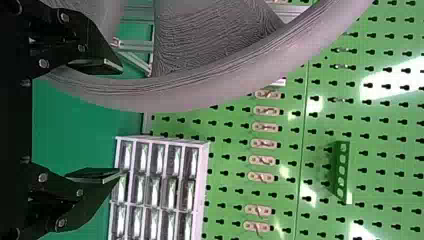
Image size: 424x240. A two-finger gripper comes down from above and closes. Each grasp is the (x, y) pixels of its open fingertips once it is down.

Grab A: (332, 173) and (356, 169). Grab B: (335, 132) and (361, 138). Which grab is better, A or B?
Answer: A

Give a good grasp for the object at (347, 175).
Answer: [[332, 169], [356, 172]]

